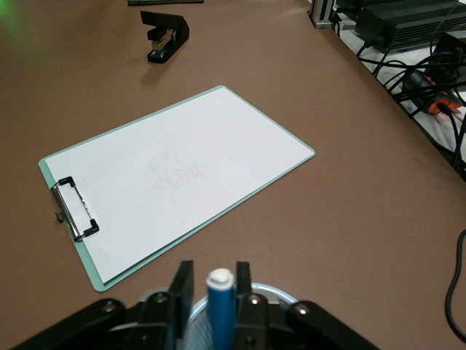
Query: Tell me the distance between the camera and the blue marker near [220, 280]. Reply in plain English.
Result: Approximately 5.9 inches.
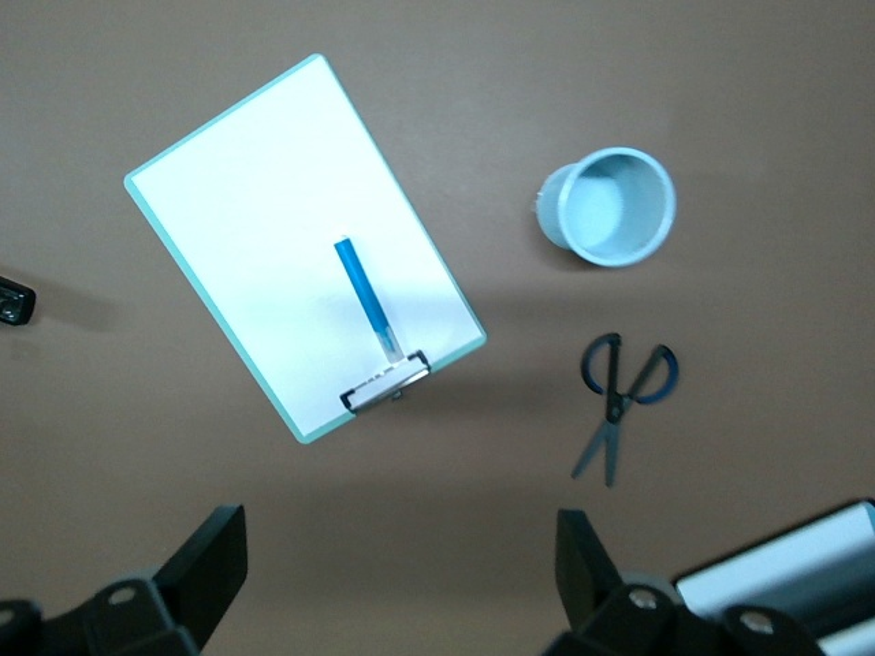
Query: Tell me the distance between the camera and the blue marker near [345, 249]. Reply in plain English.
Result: Approximately 19.3 inches.
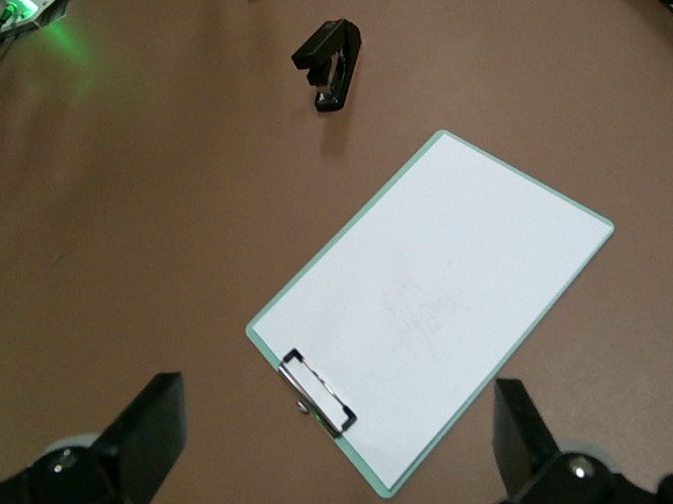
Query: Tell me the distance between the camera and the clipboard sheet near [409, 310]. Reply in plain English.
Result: Approximately 19.4 inches.
